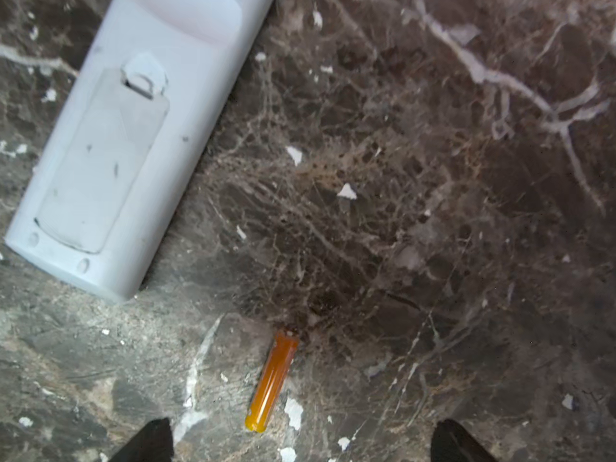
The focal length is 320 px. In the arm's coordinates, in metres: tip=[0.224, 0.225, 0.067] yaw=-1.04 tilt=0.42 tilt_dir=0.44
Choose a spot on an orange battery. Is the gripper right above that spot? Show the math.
Orange battery: pixel (286, 338)
Where the gripper would land: (291, 371)
Offset right in the image ~ -0.003 m
Offset up in the image ~ 0.013 m
Image right, in the arm's axes = (cos(yaw), sin(yaw)) = (cos(-1.04), sin(-1.04)) = (0.506, -0.862)
Image up, in the arm's axes = (-sin(yaw), cos(yaw)) = (0.862, 0.506)
Move = offset right * image right + offset up * image up = -0.003 * (0.506, -0.862) + 0.013 * (0.862, 0.506) = (0.010, 0.009) m
Target = tip + move = (0.224, 0.225) + (0.010, 0.009) = (0.234, 0.234) m
Distance to move = sqrt(0.010**2 + 0.009**2) = 0.013 m
Lined up (within 0.02 m)? 0.013 < 0.02, so yes
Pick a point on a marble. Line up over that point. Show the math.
Marble: pixel (522, 284)
Where the gripper would land: (291, 371)
Offset right in the image ~ 0.111 m
Offset up in the image ~ 0.033 m
Image right, in the arm's axes = (cos(yaw), sin(yaw)) = (cos(-1.04), sin(-1.04)) = (0.506, -0.862)
Image up, in the arm's axes = (-sin(yaw), cos(yaw)) = (0.862, 0.506)
Move = offset right * image right + offset up * image up = 0.111 * (0.506, -0.862) + 0.033 * (0.862, 0.506) = (0.085, -0.079) m
Target = tip + move = (0.224, 0.225) + (0.085, -0.079) = (0.309, 0.146) m
Distance to move = sqrt(0.085**2 + (-0.079)**2) = 0.116 m
Already lined up (within 0.02 m)? 0.116 >= 0.02, so no
